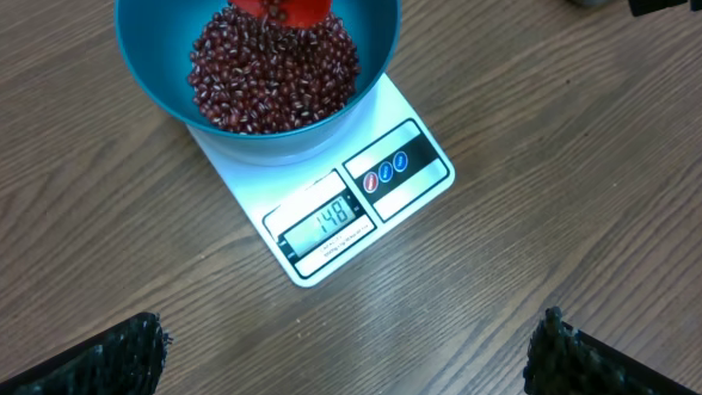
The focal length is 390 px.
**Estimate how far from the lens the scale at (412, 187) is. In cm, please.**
around 30.3 cm

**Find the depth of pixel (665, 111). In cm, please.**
around 34.5 cm

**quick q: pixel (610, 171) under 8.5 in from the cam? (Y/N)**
N

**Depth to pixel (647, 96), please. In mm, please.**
around 347 mm

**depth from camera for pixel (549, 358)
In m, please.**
around 0.090 m

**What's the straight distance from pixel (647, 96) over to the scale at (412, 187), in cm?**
around 24.2 cm

